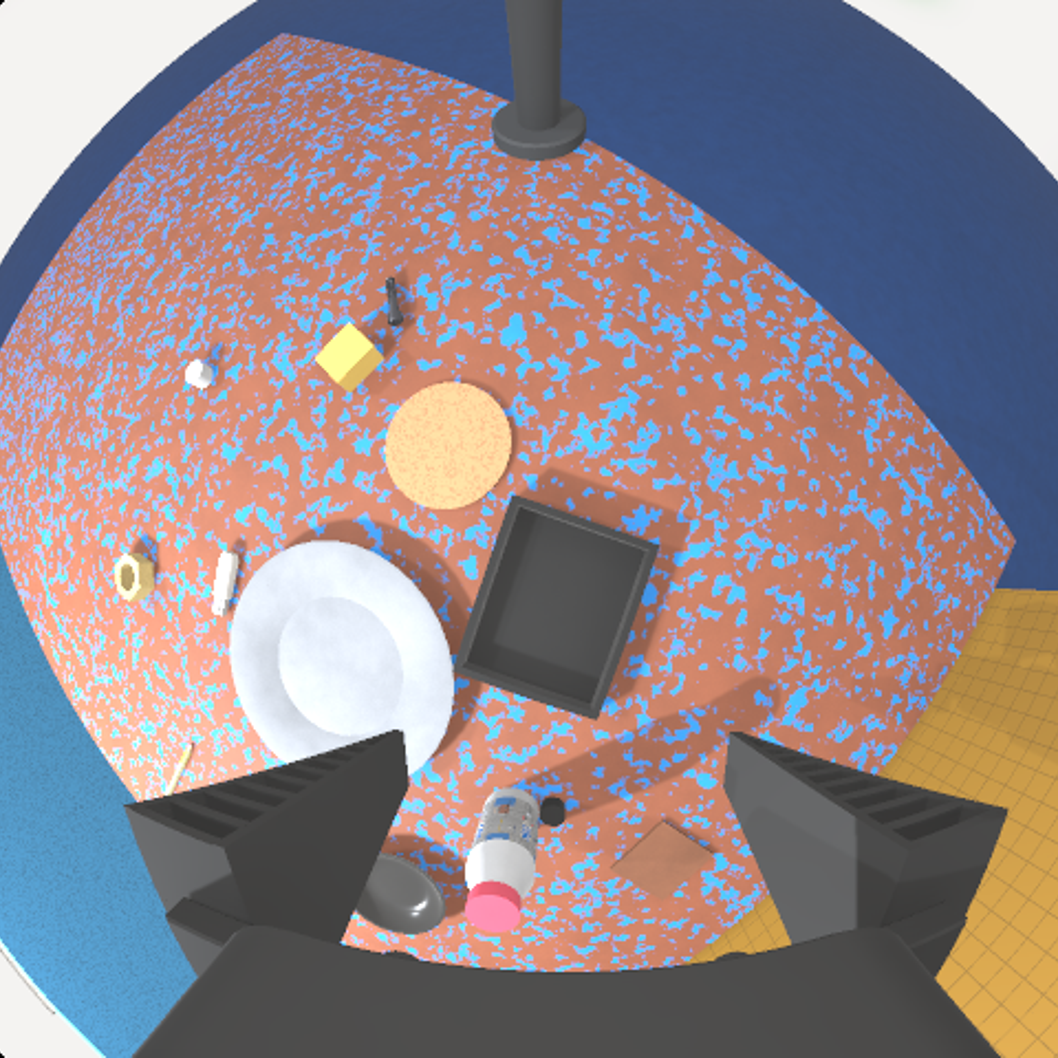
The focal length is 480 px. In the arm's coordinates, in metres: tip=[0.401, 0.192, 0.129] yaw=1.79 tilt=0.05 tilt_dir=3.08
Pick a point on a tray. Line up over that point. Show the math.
Tray: pixel (554, 607)
Where the gripper would land: (562, 634)
Error right in the image ≈ -0.005 m
Error up in the image ≈ 0.019 m
Image right, in the arm's axes = (cos(yaw), sin(yaw)) = (cos(1.79), sin(1.79)) = (-0.217, 0.976)
Image up, in the arm's axes = (-sin(yaw), cos(yaw)) = (-0.976, -0.217)
Move = error right · image right + error up · image up = -0.005 · (-0.217, 0.976) + 0.019 · (-0.976, -0.217) = (-0.017, -0.009) m
New position = tip + move = (0.401, 0.192) + (-0.017, -0.009) = (0.384, 0.183) m
Length of the move = √((-0.017)² + (-0.009)²) = 0.019 m
Lined up to begin with (within 0.02 m)? 0.019 < 0.02, so yes
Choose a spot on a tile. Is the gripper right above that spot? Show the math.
Tile: pixel (662, 860)
Where the gripper would land: (562, 634)
Error right in the image ≈ 0.080 m
Error up in the image ≈ -0.191 m
Image right, in the arm's axes = (cos(yaw), sin(yaw)) = (cos(1.79), sin(1.79)) = (-0.217, 0.976)
Image up, in the arm's axes = (-sin(yaw), cos(yaw)) = (-0.976, -0.217)
Move = error right · image right + error up · image up = 0.080 · (-0.217, 0.976) + (-0.191) · (-0.976, -0.217) = (0.169, 0.120) m
New position = tip + move = (0.401, 0.192) + (0.169, 0.120) = (0.570, 0.312) m
Length of the move = √(0.169² + 0.120²) = 0.207 m
Lined up (within 0.02 m)? 0.207 ≥ 0.02, so no
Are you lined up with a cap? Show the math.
Cap: pixel (552, 812)
Where the gripper would land: (562, 634)
Error right in the image ≈ -0.007 m
Error up in the image ≈ -0.134 m
Image right, in the arm's axes = (cos(yaw), sin(yaw)) = (cos(1.79), sin(1.79)) = (-0.217, 0.976)
Image up, in the arm's axes = (-sin(yaw), cos(yaw)) = (-0.976, -0.217)
Move = error right · image right + error up · image up = -0.007 · (-0.217, 0.976) + (-0.134) · (-0.976, -0.217) = (0.132, 0.022) m
New position = tip + move = (0.401, 0.192) + (0.132, 0.022) = (0.533, 0.214) m
Length of the move = √(0.132² + 0.022²) = 0.134 m
Lined up (within 0.02 m)? 0.134 ≥ 0.02, so no
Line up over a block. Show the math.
Block: pixel (349, 358)
Where the gripper would land: (562, 634)
Error right in the image ≈ -0.158 m
Error up in the image ≈ 0.196 m
Image right, in the arm's axes = (cos(yaw), sin(yaw)) = (cos(1.79), sin(1.79)) = (-0.217, 0.976)
Image up, in the arm's axes = (-sin(yaw), cos(yaw)) = (-0.976, -0.217)
Move = error right · image right + error up · image up = -0.158 · (-0.217, 0.976) + 0.196 · (-0.976, -0.217) = (-0.157, -0.197) m
New position = tip + move = (0.401, 0.192) + (-0.157, -0.197) = (0.244, -0.005) m
Length of the move = √((-0.157)² + (-0.197)²) = 0.252 m
Lined up to begin with (within 0.02 m)? 0.252 ≥ 0.02, so no
